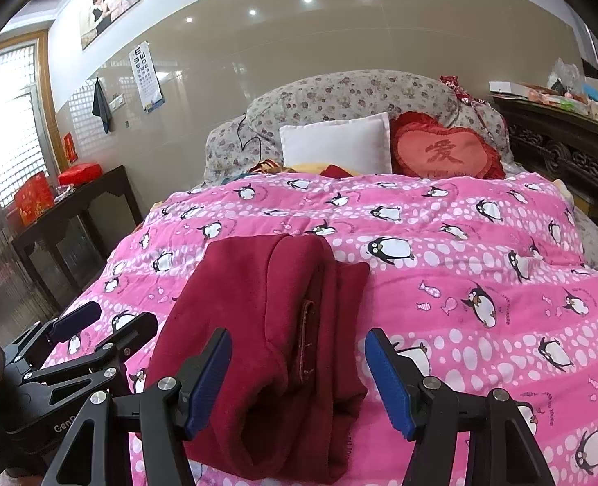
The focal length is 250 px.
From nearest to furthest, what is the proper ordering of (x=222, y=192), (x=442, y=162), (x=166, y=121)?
(x=222, y=192) < (x=442, y=162) < (x=166, y=121)

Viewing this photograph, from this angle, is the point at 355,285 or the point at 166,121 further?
the point at 166,121

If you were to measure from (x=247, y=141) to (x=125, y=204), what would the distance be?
1338 millimetres

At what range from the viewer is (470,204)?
35.7 centimetres

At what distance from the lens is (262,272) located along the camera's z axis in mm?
250

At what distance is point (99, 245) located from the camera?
198.3cm

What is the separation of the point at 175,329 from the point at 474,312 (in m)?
0.304

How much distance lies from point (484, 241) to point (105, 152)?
2268mm

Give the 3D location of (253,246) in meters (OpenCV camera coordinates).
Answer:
(-0.053, 0.003, 0.290)

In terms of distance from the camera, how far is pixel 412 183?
1.646ft

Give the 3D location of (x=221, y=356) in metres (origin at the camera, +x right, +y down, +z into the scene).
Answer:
(-0.032, 0.046, 0.093)

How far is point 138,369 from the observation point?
24.0 cm

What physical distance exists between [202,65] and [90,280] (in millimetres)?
2181

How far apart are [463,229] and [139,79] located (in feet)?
6.191

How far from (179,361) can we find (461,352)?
0.251 metres

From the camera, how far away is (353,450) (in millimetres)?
138

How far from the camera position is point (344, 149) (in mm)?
802

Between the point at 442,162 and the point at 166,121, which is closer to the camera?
the point at 442,162

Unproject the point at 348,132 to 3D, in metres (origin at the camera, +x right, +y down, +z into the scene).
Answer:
(0.174, -0.389, 0.814)

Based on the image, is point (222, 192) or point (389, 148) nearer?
point (222, 192)

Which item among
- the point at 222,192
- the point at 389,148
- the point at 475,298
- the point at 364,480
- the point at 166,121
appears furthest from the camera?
the point at 166,121

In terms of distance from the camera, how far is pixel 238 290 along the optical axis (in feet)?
0.792

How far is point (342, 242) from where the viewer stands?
12.37 inches
